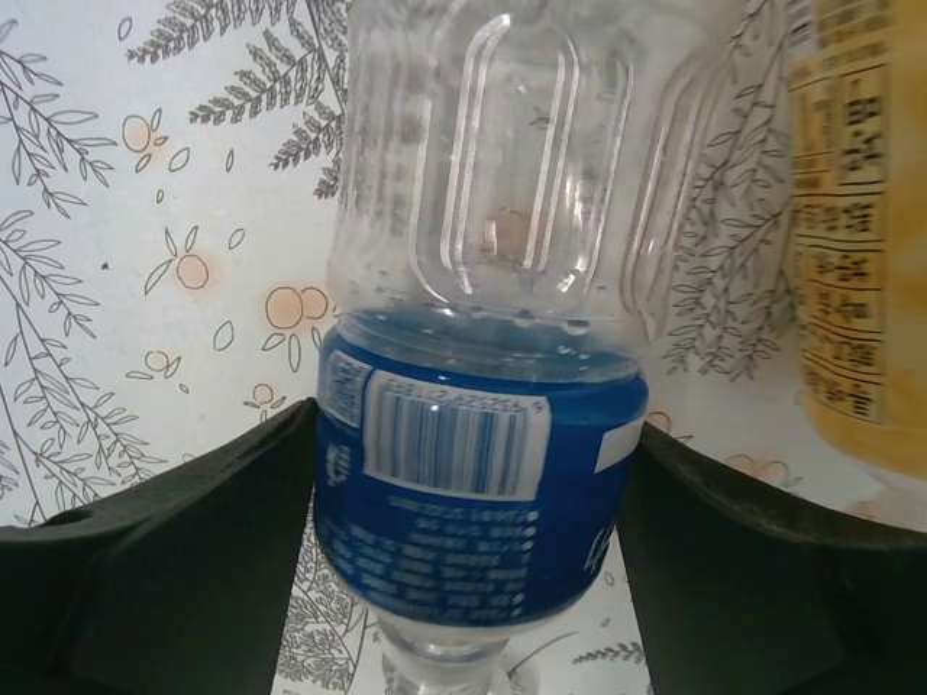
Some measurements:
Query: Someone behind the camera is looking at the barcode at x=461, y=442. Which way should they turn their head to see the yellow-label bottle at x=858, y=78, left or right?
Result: right
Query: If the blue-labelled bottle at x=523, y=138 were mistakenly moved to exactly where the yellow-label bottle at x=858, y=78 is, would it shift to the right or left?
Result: right
